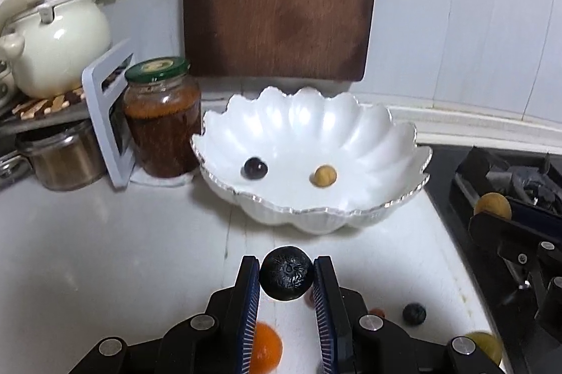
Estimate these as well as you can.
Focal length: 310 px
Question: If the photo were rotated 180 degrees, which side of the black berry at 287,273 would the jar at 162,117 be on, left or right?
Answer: right

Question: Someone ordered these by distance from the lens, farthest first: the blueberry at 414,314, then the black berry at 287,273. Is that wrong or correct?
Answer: correct

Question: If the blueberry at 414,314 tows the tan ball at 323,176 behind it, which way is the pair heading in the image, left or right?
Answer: right

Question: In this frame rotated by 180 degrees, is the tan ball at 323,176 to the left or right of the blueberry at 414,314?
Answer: right

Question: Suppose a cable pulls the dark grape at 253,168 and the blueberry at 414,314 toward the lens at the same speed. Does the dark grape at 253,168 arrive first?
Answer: no

